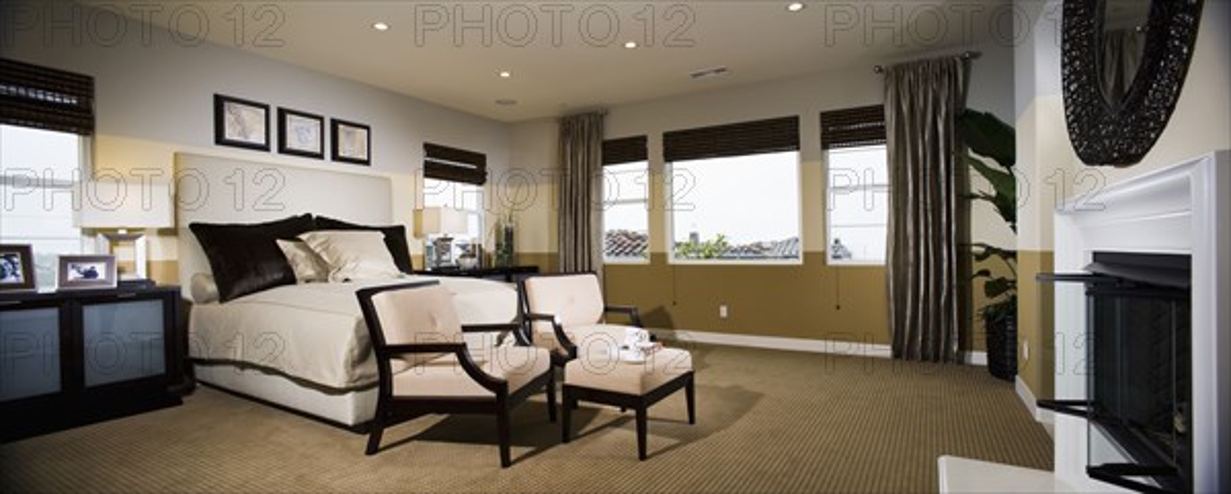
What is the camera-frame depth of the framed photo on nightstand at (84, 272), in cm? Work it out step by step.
Opposite edges: (57, 272), (117, 270)
Actual size across the view ≈ 34.9 cm
Size in the image = √((117 - 57)² + (272 - 270)²) = 60 px
Focal length ≈ 550 px
Distance = focal length × actual size / size in the image = 550 × 34.9 / 60 = 319.9 cm
